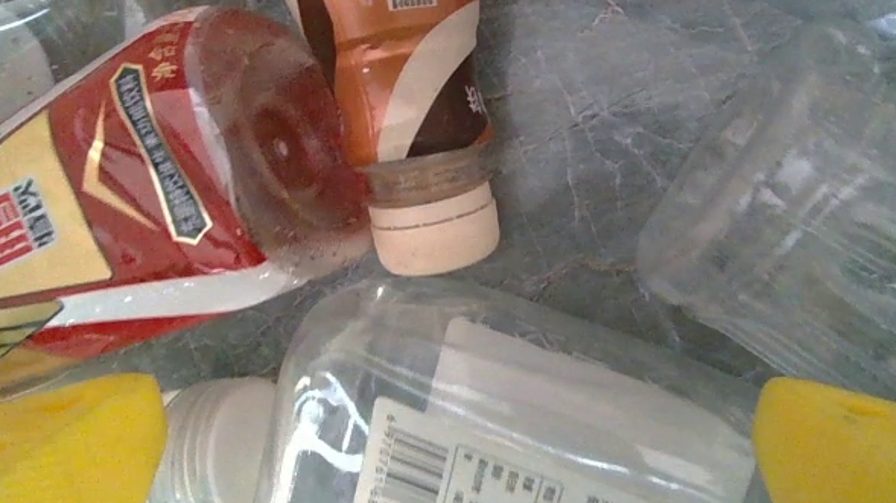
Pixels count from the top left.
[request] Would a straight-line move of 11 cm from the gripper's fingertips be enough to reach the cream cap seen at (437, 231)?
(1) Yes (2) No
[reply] 1
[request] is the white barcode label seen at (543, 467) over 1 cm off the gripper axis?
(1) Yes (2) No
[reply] 1
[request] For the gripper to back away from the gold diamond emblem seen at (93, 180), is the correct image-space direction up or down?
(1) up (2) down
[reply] 2
